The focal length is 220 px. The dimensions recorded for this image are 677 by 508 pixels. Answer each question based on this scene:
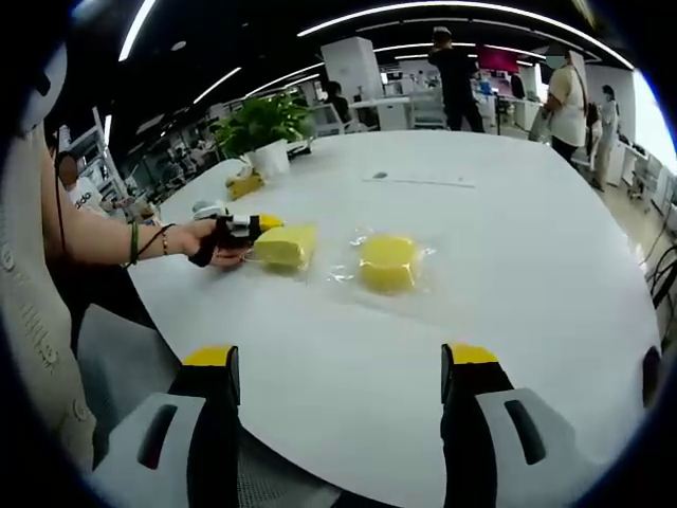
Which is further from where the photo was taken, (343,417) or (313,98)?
(313,98)

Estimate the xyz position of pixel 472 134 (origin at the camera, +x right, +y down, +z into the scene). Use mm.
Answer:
(589, -515, 773)

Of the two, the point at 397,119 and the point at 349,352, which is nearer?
the point at 349,352

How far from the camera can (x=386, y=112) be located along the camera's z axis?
2.646m

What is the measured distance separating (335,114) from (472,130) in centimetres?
174.1

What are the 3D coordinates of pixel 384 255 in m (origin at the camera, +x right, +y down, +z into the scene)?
(0.058, 0.007, 0.288)

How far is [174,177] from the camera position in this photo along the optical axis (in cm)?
419.0

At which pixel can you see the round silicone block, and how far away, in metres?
(387, 261), 0.279 metres

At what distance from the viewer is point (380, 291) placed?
0.291 m

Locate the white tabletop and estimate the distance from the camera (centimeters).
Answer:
(509, 276), 24.5 centimeters

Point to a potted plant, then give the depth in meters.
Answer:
(262, 124), 0.652 meters

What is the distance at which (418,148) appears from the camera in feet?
2.305

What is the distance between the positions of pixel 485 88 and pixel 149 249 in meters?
3.855

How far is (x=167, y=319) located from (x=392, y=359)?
42.3cm

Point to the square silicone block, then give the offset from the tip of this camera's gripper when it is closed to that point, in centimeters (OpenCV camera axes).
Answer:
[285, 246], offset (-9.7, -6.2, 21.3)

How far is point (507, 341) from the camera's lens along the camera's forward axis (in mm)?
184

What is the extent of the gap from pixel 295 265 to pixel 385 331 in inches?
6.93

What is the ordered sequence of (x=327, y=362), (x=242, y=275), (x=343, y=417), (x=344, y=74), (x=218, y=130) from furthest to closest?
1. (x=344, y=74)
2. (x=218, y=130)
3. (x=242, y=275)
4. (x=327, y=362)
5. (x=343, y=417)

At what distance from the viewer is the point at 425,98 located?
240.1cm

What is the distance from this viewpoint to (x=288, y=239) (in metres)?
0.342

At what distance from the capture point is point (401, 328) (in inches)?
9.51
